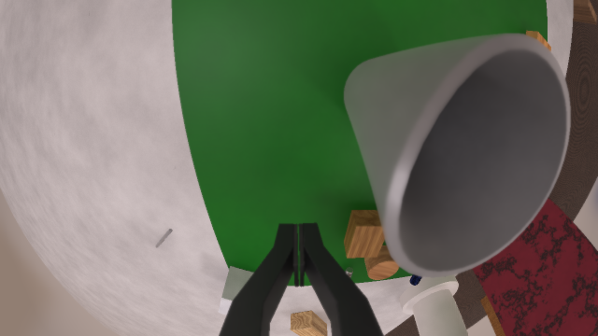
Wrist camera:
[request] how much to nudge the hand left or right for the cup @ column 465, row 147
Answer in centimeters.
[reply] Around 7.6 centimeters right.
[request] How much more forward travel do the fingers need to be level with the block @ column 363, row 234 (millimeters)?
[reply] Estimated 23 millimeters.
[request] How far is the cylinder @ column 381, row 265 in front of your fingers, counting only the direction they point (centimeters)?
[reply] 2.1 centimeters more.
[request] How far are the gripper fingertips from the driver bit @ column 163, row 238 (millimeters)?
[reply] About 158 millimeters straight-line.
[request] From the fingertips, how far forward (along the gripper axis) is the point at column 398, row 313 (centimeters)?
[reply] The point at column 398, row 313 is 4.1 centimeters ahead.
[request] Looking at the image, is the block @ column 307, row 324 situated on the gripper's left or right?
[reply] The answer is right.
